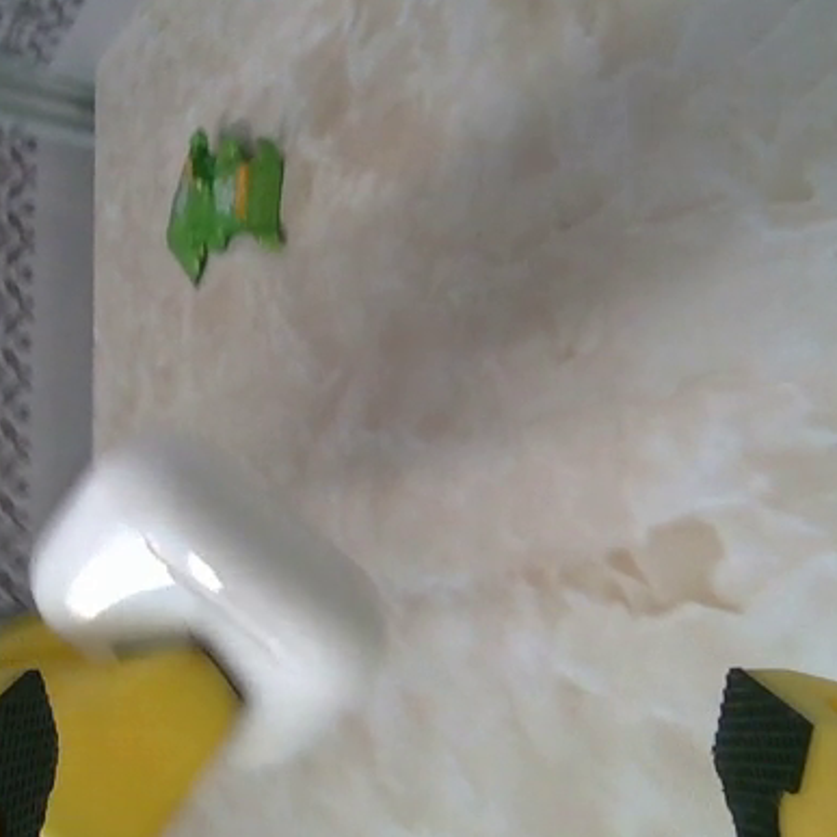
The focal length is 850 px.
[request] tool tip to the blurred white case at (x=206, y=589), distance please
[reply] 4.9 cm
